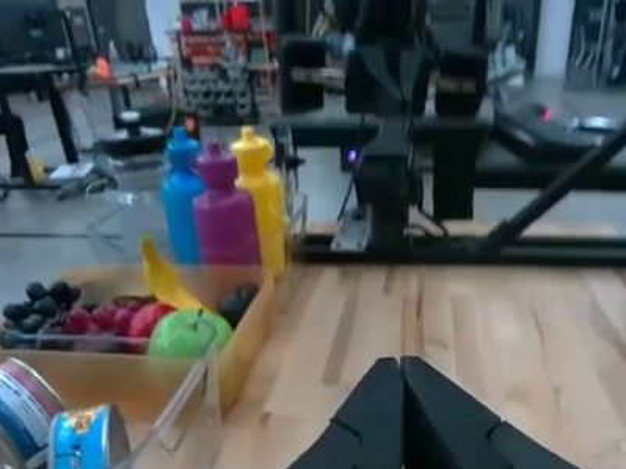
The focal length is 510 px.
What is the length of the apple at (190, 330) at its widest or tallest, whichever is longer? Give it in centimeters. 6.7 centimetres.
